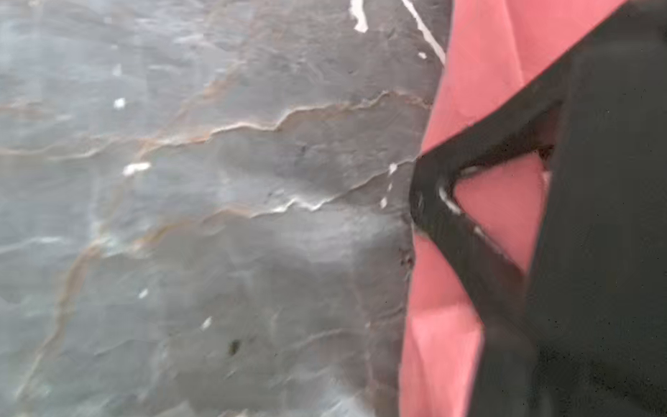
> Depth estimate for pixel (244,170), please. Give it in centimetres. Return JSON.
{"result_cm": 12.8}
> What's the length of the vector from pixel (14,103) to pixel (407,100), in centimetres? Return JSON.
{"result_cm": 9.2}
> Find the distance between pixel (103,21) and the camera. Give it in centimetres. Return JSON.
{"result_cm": 12.5}
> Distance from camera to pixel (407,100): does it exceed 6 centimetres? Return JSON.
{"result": true}
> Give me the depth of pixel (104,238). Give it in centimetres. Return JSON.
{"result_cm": 11.9}
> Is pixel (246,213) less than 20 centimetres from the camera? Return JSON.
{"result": true}
